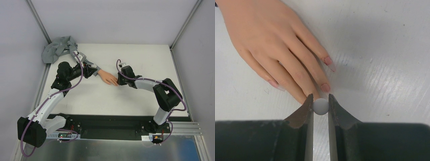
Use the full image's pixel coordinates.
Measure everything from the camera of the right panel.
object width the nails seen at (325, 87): 10 millimeters
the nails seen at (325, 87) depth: 158 millimeters
